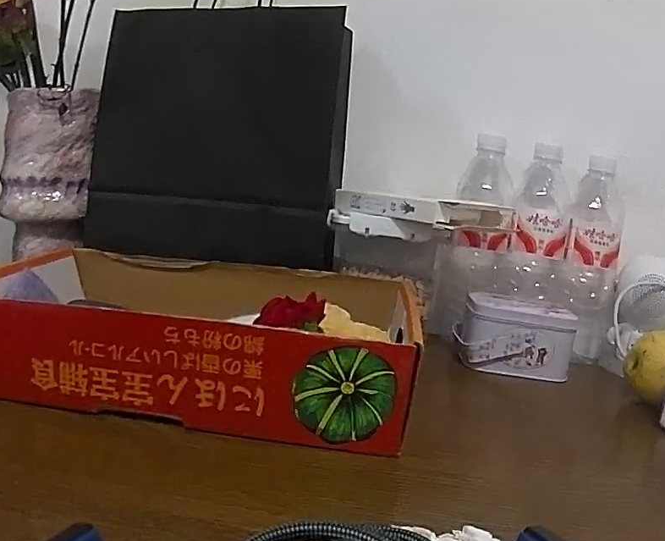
The camera is separated from the point at (343, 438) by 35.7 centimetres.
Seen from the camera, the point at (447, 134) lies further off than the point at (282, 52) by about 10.3 centimetres.
By my estimate, the point at (619, 341) is 62.0 centimetres from the camera.
The point at (620, 430) and the point at (612, 15) differ in depth, and the closer of them is the point at (620, 430).
The estimated depth of the point at (365, 5) from the camera is 66.9 centimetres.
